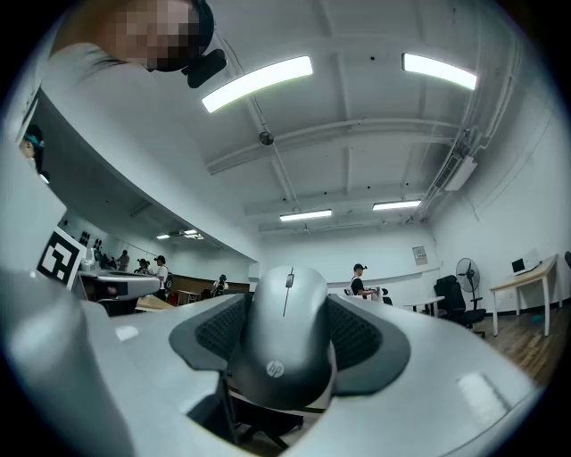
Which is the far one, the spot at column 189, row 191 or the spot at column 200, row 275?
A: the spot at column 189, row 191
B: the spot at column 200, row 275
B

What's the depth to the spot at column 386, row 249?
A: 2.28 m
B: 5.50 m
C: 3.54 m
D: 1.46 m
C

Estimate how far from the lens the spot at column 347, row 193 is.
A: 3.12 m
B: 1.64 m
A

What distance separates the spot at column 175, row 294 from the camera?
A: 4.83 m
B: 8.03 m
A

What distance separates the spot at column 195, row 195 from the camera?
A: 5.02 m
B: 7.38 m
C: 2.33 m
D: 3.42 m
C

